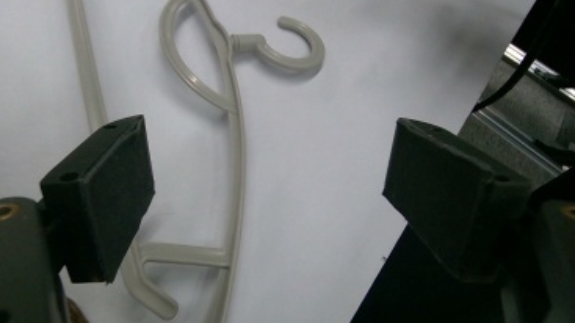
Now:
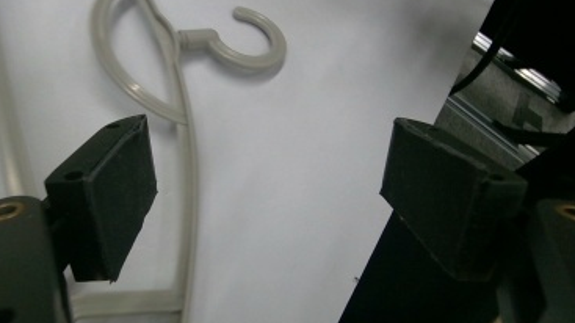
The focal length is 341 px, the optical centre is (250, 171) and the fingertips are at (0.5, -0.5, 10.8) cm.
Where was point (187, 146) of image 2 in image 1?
[237, 133]
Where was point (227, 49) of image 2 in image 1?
[273, 52]
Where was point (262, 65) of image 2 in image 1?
[303, 66]
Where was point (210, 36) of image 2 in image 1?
[258, 40]
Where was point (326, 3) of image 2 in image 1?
[364, 14]
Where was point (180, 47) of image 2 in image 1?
[233, 49]
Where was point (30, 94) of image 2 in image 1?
[108, 83]
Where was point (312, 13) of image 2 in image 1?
[349, 23]
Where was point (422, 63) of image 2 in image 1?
[452, 72]
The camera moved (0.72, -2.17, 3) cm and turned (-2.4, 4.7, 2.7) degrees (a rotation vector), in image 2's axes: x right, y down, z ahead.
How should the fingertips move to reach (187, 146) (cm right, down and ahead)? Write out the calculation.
Same point in image 1: (237, 133)
Lens distortion: small
Without the rotation = (237, 133) rotated by (2.4, -4.7, -2.7) degrees = (207, 119)
Shift in y = 119 − 146 = -27 px
Pixels from centre = 119 − 171 = -52 px
Depth = (focal length × move down − pixels from centre × move ahead) ÷ shift = (341 × (-2.17) − (-52) × 3) ÷ (-27) = (-739.97 − (-156)) ÷ (-27) = -583.97 ÷ (-27) = 21.6 cm
Right of the camera = (x − centre x) × depth ÷ focal length = (187 − 250) × 21.6 ÷ 341 = -4.0 cm
Down from the camera = (y − centre y) × depth ÷ focal length = (146 − 171) × 21.6 ÷ 341 = -1.6 cm
From the fingertips = (right, down, depth) − fingertips = (-4.0, -1.6, 21.6) − (0.5, -0.5, 10.8) = (-4.5, -1.1, 10.8) cm
Between the fingers? no
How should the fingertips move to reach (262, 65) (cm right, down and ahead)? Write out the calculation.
Same point in image 1: (303, 66)
Lens distortion: small
Without the rotation = (303, 66) rotated by (2.4, -4.7, -2.7) degrees = (270, 49)
Shift in y = 49 − 65 = -16 px
Pixels from centre = 49 − 171 = -122 px
Depth = (focal length × move down − pixels from centre × move ahead) ÷ shift = (341 × (-2.17) − (-122) × 3) ÷ (-16) = (-739.97 − (-366)) ÷ (-16) = -373.97 ÷ (-16) = 23.4 cm
Right of the camera = (x − centre x) × depth ÷ focal length = (262 − 250) × 23.4 ÷ 341 = 0.8 cm
Down from the camera = (y − centre y) × depth ÷ focal length = (65 − 171) × 23.4 ÷ 341 = -7.3 cm
From the fingertips = (right, down, depth) − fingertips = (0.8, -7.3, 23.4) − (0.5, -0.5, 10.8) = (0.3, -6.8, 12.6) cm
Between the fingers? no
